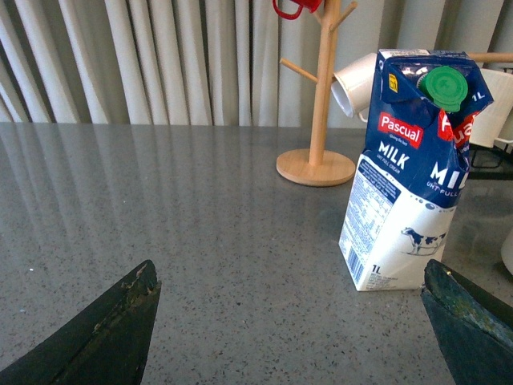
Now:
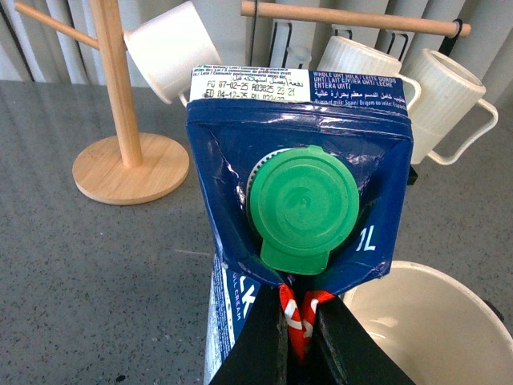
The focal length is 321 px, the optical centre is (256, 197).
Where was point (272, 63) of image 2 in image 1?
hidden
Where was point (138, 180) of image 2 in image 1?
[325, 171]
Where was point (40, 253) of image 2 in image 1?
[281, 208]
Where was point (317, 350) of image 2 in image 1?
on the gripper
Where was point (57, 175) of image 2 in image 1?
[264, 172]
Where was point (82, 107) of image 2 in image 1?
[255, 138]
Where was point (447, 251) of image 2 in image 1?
out of view
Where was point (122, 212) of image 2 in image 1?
[320, 191]
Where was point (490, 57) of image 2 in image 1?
out of view
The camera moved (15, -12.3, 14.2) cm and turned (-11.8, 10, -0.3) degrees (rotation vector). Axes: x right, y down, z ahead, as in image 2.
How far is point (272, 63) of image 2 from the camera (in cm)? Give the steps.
Same point in image 1: hidden, so can't triangulate
Estimated depth ≈ 49.1 cm
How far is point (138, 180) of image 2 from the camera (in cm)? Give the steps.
Same point in image 1: (325, 171)
Lens distortion: small
Without the rotation = (325, 171) rotated by (11.8, -10, 0.3) degrees = (270, 104)
Parallax in x = 270 - 138 = 132 px
Pixels from centre = 270 - 256 = 14 px
Depth = (focal length · move right - pixels from centre · move ahead) / parallax = (321 · 15 - 14 · 14.2) / 132 = (4815 - 198.8) / 132 = 4616.2 / 132 = 35.0 cm
